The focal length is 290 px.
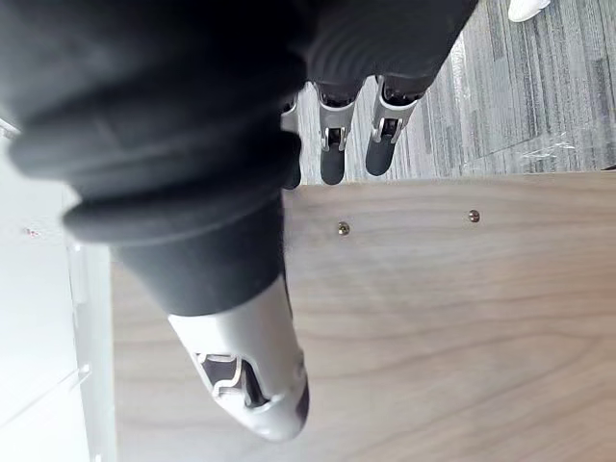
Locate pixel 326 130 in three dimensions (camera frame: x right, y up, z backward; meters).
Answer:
(0.014, 0.057, -0.150)

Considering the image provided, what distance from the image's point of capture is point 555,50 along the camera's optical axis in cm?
68.6

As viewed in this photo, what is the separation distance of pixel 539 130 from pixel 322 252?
0.886m

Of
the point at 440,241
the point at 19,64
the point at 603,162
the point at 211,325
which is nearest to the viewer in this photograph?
the point at 19,64

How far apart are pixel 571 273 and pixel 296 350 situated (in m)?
0.213

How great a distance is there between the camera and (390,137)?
15.5cm

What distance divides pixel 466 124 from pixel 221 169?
113.6cm

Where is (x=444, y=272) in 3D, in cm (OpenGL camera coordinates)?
(8.6, -1.9, -17.5)

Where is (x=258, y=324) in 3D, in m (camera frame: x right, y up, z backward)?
(-0.009, -0.018, -0.064)

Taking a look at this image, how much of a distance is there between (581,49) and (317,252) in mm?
891

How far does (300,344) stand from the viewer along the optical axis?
15.1cm

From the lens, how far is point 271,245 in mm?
62

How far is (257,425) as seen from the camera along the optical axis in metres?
0.076

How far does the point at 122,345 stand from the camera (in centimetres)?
13.7

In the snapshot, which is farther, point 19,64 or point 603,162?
point 603,162

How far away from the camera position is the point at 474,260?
18.0 centimetres

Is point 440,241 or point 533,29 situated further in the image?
point 533,29

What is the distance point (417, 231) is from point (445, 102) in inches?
43.18

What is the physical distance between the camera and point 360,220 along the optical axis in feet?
0.559

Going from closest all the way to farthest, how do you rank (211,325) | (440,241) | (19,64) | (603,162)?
(19,64)
(211,325)
(440,241)
(603,162)

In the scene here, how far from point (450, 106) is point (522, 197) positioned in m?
1.012

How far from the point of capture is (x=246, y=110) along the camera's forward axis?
0.048m
